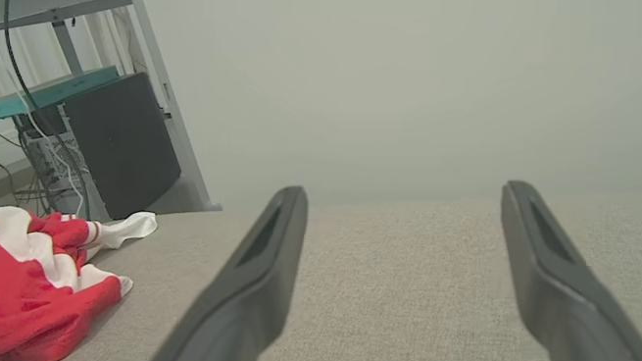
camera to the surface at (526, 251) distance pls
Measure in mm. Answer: approx. 84 millimeters
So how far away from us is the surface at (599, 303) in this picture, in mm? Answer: approx. 71 millimeters
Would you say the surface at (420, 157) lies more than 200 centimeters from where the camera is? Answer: no
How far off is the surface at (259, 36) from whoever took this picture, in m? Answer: approx. 0.876 meters
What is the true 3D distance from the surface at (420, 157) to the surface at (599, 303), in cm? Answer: approx. 78.3 centimeters
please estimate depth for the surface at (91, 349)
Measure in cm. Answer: approx. 42.7 centimeters
